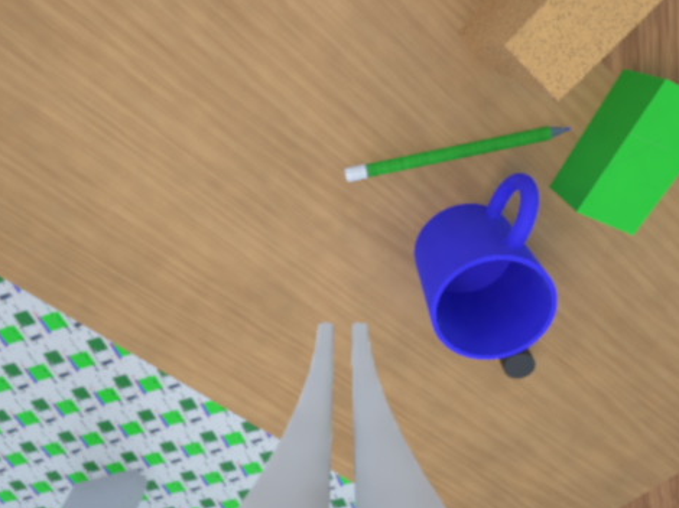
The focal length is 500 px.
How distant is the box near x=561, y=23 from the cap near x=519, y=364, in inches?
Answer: ~10.0 inches
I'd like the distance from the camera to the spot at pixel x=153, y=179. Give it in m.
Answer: ~0.335 metres
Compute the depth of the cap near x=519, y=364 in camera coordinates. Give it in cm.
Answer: ~37.9 centimetres
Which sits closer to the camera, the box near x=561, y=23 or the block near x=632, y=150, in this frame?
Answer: the box
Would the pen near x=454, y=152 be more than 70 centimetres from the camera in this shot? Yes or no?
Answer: no
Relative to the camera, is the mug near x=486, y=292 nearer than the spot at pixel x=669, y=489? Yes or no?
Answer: yes
